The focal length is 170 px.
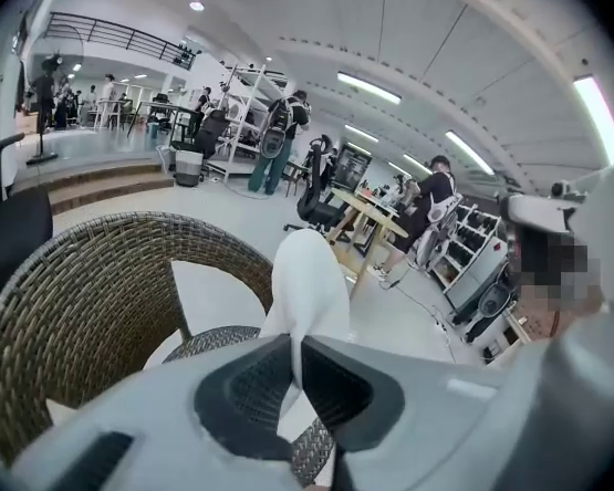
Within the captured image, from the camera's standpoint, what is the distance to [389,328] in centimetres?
128.4

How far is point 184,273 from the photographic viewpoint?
85.3cm

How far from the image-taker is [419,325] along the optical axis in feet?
5.00

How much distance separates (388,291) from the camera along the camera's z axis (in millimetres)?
1844

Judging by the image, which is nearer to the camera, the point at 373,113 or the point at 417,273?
the point at 417,273

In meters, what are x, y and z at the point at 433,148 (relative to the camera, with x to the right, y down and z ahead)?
(3.521, -2.686, 3.680)

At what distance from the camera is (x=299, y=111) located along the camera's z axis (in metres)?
2.00

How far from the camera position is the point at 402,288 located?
2.09 meters

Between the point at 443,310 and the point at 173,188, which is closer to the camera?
the point at 173,188

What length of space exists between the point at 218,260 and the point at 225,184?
2558 mm

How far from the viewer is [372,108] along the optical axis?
11.503ft

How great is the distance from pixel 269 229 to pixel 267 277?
1.47m

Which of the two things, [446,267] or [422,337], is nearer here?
[422,337]

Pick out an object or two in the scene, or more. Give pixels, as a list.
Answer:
- cushion (308, 285)

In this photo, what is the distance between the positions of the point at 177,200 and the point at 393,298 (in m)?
2.60

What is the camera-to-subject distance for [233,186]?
2485 millimetres

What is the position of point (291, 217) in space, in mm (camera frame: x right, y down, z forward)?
(-224, -415, 2399)

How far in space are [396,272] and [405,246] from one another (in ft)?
2.79
